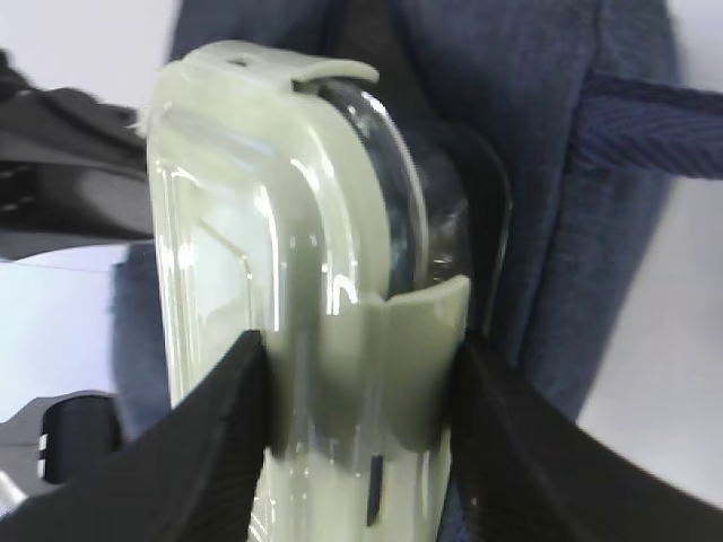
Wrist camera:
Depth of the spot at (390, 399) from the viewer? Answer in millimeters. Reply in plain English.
From the lens, the spot at (390, 399) is about 95 mm away.
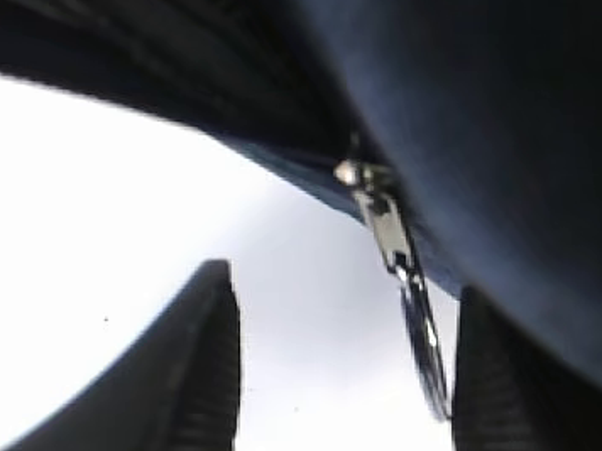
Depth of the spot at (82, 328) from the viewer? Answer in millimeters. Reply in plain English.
From the lens, the spot at (82, 328) is about 277 mm away.
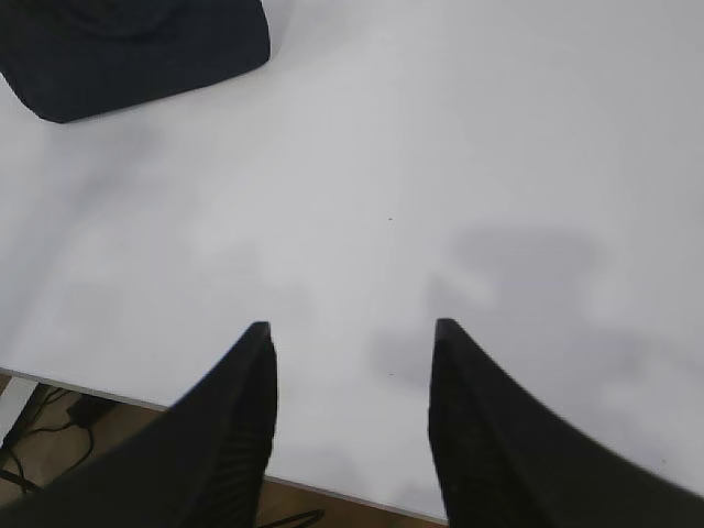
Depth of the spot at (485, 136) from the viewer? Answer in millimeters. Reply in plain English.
From the lens, the spot at (485, 136) is about 487 mm away.
